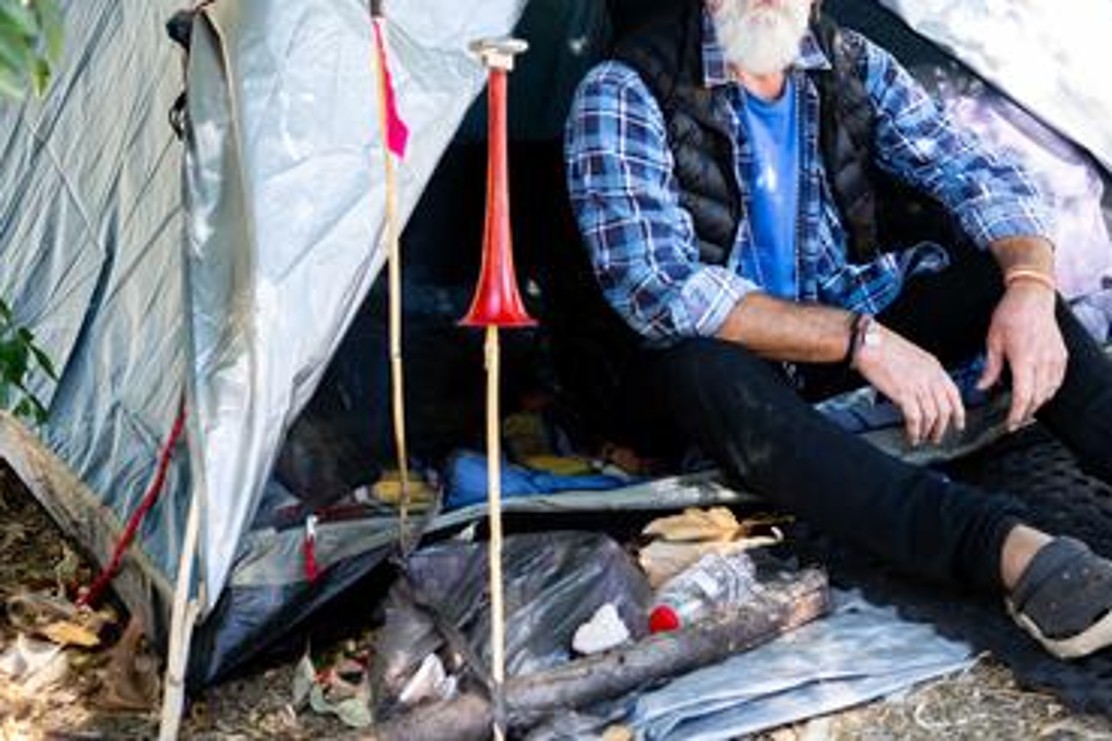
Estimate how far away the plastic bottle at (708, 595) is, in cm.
291.2
